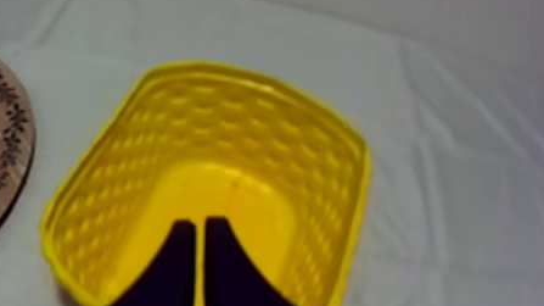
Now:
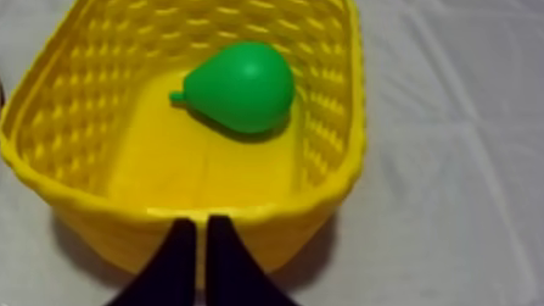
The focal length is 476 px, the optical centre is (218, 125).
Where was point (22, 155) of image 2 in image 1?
[56, 241]
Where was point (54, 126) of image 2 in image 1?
[84, 212]
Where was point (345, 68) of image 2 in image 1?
[346, 214]
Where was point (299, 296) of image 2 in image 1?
out of view
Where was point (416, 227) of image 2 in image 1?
out of view
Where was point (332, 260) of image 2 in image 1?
out of view
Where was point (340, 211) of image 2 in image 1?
out of view
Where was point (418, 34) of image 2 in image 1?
[420, 169]
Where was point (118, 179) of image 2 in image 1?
[126, 254]
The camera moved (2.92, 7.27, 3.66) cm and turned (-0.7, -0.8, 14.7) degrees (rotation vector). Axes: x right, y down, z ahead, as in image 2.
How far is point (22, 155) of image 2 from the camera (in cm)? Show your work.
Match in image 1: (56, 241)
Lens distortion: too large to triangulate
Depth ≈ 23.5 cm
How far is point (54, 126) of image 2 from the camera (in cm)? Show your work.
Match in image 1: (84, 212)
Lens distortion: too large to triangulate
Depth ≈ 26.6 cm
